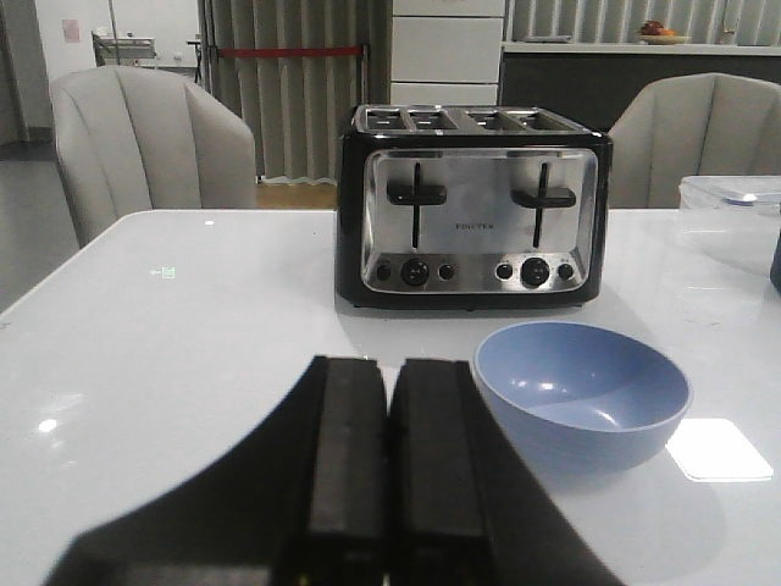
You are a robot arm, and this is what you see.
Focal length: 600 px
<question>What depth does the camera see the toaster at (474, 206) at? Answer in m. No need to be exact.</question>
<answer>It's 0.55 m away.</answer>
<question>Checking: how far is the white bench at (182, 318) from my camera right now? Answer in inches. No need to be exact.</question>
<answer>23 in.</answer>
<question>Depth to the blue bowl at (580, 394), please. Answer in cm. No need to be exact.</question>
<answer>It's about 44 cm away.</answer>
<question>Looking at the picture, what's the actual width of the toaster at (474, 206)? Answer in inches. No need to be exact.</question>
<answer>About 10 in across.</answer>
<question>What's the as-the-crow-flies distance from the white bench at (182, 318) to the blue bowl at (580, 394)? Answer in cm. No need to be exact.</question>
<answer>It's about 37 cm.</answer>
